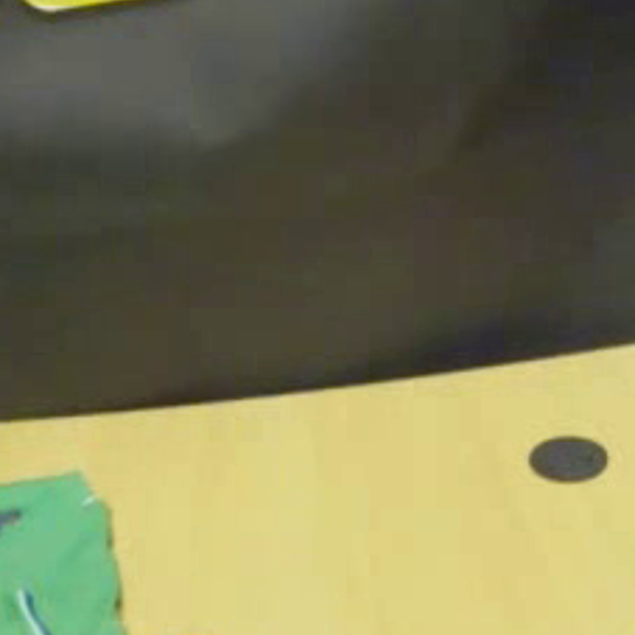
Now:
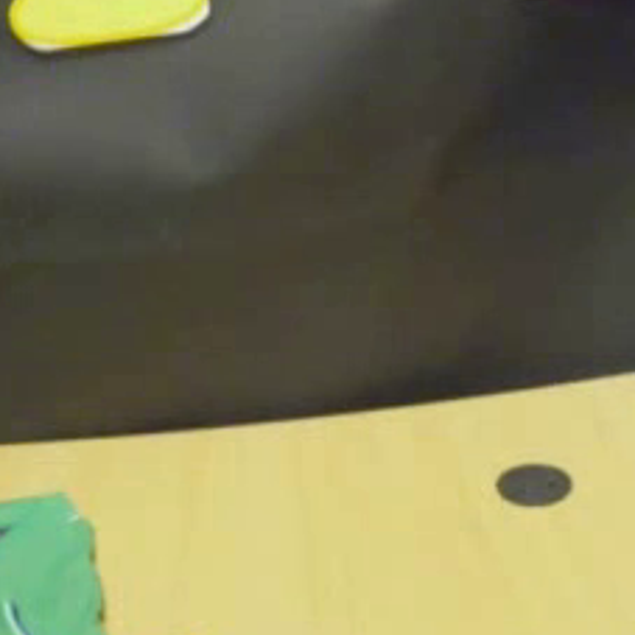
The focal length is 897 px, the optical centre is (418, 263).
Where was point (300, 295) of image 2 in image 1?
[323, 261]
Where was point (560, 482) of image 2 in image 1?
[595, 456]
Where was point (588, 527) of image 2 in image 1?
[622, 502]
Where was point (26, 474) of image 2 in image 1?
[42, 452]
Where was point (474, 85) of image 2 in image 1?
[503, 40]
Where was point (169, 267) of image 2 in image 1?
[186, 233]
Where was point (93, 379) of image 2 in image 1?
[110, 350]
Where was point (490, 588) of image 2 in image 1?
[521, 567]
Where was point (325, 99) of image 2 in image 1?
[347, 56]
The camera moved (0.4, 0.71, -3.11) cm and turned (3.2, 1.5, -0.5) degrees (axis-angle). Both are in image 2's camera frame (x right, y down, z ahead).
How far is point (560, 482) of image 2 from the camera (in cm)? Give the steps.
In image 1: (595, 456)
Lens distortion: too large to triangulate
Depth by eye ≈ 64.8 cm
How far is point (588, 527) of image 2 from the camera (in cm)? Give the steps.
In image 1: (622, 502)
Lens distortion: too large to triangulate
Depth by eye ≈ 59.2 cm
